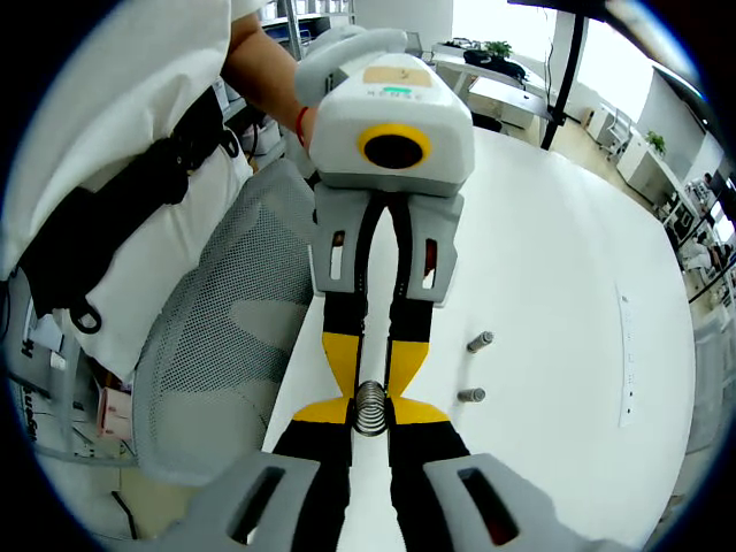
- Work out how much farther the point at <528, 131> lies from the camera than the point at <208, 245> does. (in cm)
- Around 179.8 centimeters, I think.
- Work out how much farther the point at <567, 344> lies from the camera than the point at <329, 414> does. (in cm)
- Around 19.1 centimeters, I think.
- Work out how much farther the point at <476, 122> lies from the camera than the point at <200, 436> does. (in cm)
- Around 129.9 centimeters, I think.
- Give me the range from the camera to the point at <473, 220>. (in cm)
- 38.8 centimeters or so.
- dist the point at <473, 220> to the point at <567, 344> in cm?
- approx 26.4 centimeters
